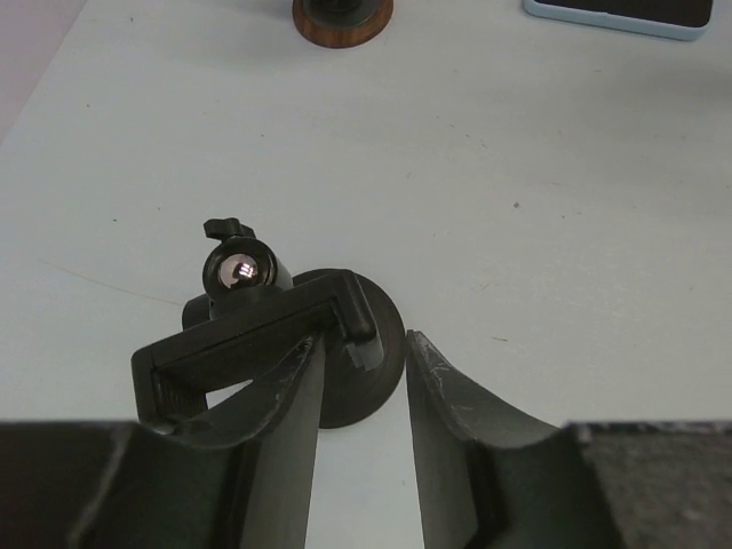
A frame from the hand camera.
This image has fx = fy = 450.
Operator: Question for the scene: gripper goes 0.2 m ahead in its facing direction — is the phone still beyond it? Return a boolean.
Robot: true
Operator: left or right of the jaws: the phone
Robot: right
